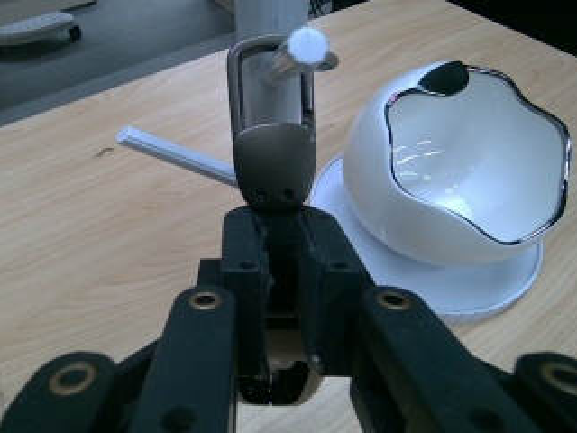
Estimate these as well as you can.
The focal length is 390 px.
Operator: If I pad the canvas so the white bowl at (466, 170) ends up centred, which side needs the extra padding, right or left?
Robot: right
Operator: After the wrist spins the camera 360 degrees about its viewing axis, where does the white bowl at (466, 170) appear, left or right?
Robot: right
